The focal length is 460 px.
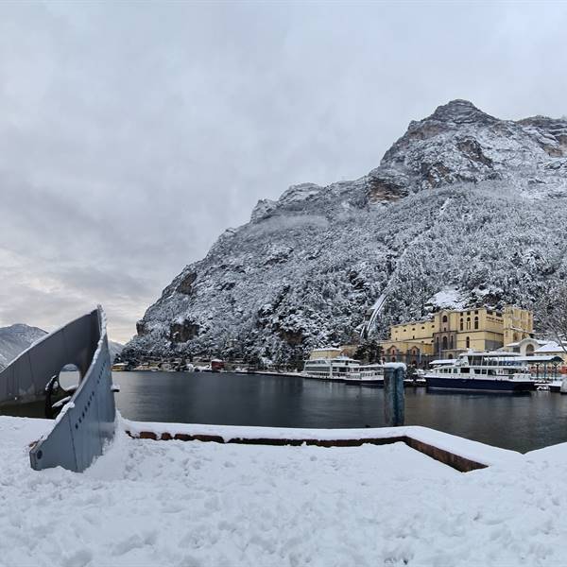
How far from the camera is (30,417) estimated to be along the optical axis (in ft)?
42.3

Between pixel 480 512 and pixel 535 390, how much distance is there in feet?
226

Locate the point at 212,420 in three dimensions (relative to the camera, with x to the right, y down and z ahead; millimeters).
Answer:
(-5025, 9685, 32344)

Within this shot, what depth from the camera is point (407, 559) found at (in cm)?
439

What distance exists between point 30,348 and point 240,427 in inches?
239

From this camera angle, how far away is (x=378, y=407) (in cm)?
4162

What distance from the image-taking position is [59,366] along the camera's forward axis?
12.1m

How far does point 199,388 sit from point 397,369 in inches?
2340

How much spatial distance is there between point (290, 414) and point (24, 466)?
31.5 metres

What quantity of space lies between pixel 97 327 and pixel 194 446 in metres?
4.42

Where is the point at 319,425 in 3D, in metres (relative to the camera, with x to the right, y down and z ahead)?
(2.33, 9.12, 29.45)

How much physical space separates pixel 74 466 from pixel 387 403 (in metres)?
10.1

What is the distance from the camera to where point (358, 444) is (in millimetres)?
10156

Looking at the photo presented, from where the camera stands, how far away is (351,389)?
233ft

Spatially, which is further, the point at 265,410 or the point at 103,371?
the point at 265,410

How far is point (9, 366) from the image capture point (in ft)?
41.3

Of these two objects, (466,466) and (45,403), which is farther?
(45,403)

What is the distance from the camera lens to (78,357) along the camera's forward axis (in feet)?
38.9

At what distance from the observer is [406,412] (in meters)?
36.6

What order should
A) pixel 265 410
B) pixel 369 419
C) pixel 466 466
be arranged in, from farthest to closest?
1. pixel 265 410
2. pixel 369 419
3. pixel 466 466

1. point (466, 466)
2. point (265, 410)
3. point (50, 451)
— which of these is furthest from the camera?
point (265, 410)

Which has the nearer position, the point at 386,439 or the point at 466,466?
the point at 466,466

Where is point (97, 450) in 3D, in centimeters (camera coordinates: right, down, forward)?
(-307, 276, 759)
